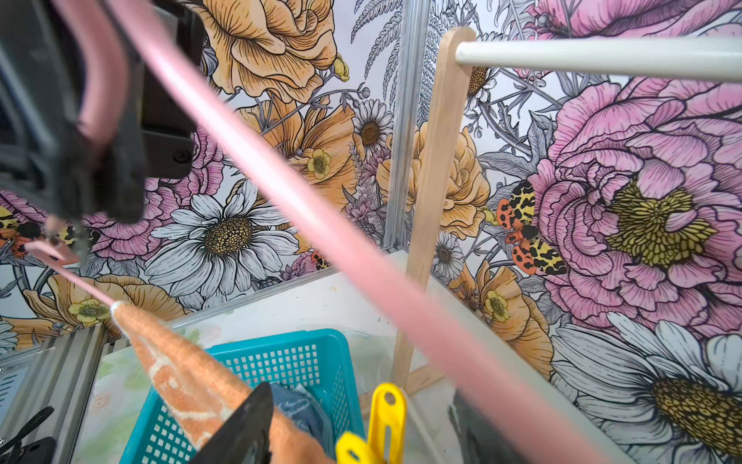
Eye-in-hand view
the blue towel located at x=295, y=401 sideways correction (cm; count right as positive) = -10.6
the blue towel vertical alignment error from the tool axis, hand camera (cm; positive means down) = +28.3
